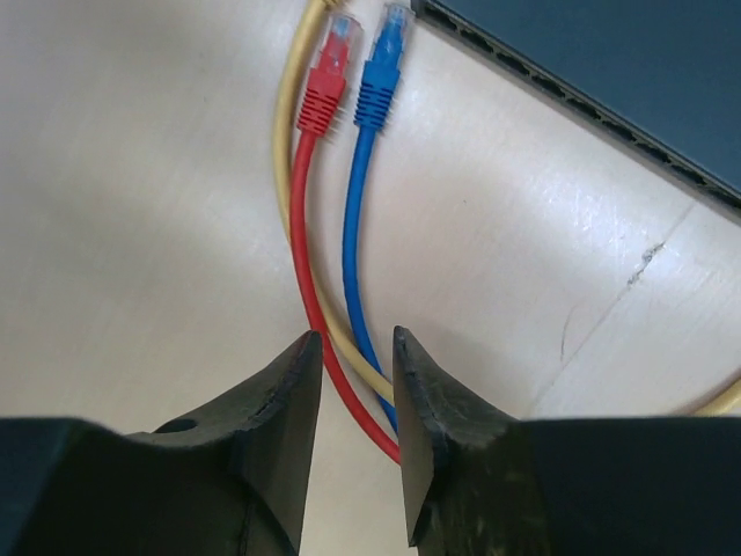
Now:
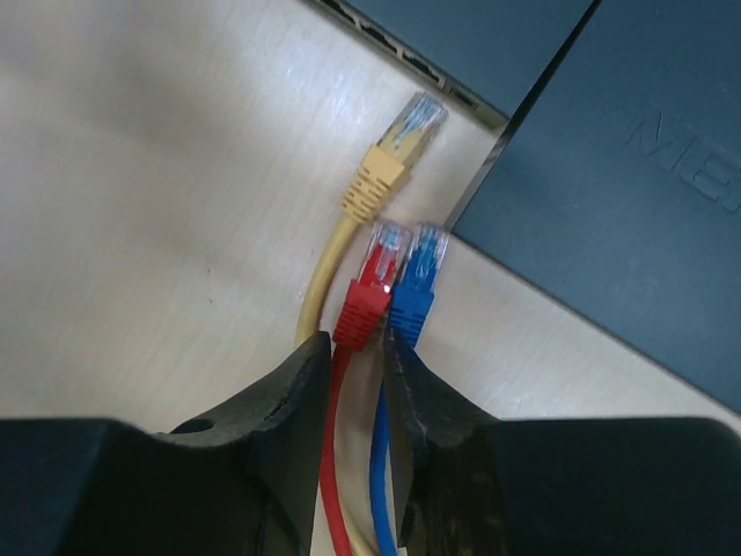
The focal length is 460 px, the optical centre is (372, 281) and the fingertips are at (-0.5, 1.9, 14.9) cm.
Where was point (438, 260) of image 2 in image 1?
[403, 38]
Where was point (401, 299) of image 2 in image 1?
[370, 74]
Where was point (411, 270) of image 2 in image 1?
[380, 47]
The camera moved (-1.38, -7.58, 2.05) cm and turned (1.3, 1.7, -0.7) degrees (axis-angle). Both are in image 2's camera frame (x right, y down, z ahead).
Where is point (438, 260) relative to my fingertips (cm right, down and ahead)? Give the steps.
In image 1: (403, 38)
Lens distortion: small
Corrected for the turn = (403, 38) rotated by (-1.3, -1.7, 0.7) degrees = (392, 52)
Parallax in y = 52 - 260 = -208 px
Pixels from centre = 52 - 281 = -229 px
Depth = (focal length × move down - pixels from centre × move ahead) / parallax = (460 × (-7.58) - (-229) × 2.05) / (-208) = (-3486.8 - (-469.45)) / (-208) = -3017.35 / (-208) = 14.5 cm
Right of the camera = (x - centre x) × depth / focal length = (438 - 372) × 14.5 / 460 = 2.1 cm
Down from the camera = (y - centre y) × depth / focal length = (260 - 281) × 14.5 / 460 = -0.7 cm
From the fingertips = (right, down, depth) - fingertips = (2.1, -0.7, 14.5) - (-0.5, 1.9, 14.9) = (2.6, -2.6, -0.4) cm
Between the fingers? no
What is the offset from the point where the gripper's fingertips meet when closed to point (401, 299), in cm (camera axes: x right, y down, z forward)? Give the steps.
In image 1: (370, 74)
Lens distortion: small
Corrected for the turn = (370, 74) rotated by (-1.3, -1.7, 0.7) degrees = (359, 86)
Parallax in y = 86 - 299 = -213 px
Pixels from centre = 86 - 281 = -195 px
Depth = (focal length × move down - pixels from centre × move ahead) / parallax = (460 × (-7.58) - (-195) × 2.05) / (-213) = (-3486.8 - (-399.75)) / (-213) = -3087.05 / (-213) = 14.5 cm
Right of the camera = (x - centre x) × depth / focal length = (401 - 372) × 14.5 / 460 = 0.9 cm
Down from the camera = (y - centre y) × depth / focal length = (299 - 281) × 14.5 / 460 = 0.6 cm
From the fingertips = (right, down, depth) - fingertips = (0.9, 0.6, 14.5) - (-0.5, 1.9, 14.9) = (1.4, -1.3, -0.4) cm
Between the fingers? maybe
